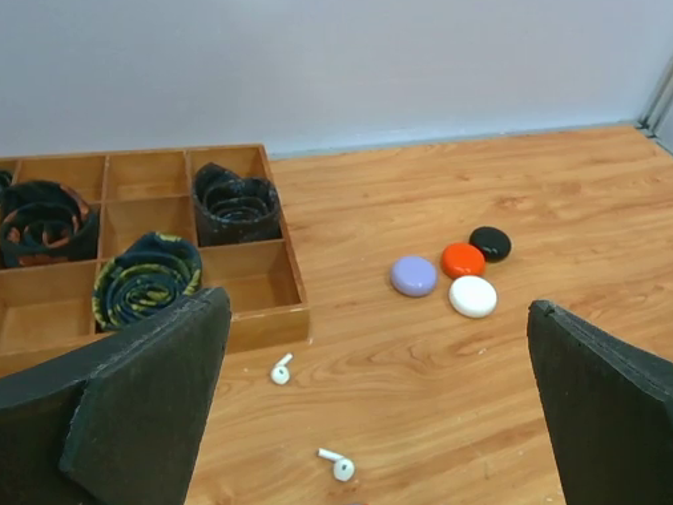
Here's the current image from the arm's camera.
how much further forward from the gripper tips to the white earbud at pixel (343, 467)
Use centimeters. Approximately 4.0 centimeters
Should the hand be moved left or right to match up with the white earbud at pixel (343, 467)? Left
